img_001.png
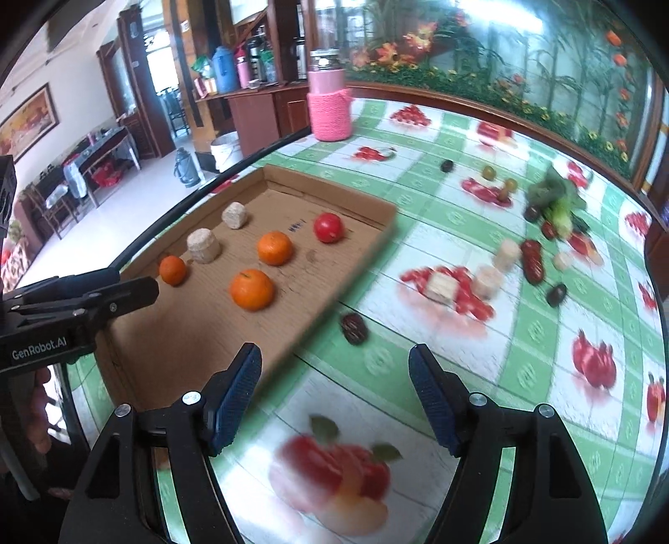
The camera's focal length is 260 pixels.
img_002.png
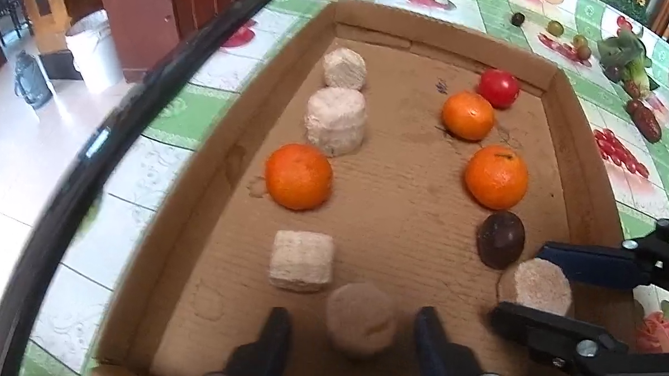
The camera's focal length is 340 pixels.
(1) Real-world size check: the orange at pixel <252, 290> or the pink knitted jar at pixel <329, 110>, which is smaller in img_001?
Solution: The orange.
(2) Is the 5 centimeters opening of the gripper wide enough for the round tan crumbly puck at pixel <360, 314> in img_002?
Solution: Yes.
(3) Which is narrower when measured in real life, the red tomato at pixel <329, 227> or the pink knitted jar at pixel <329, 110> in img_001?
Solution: The red tomato.
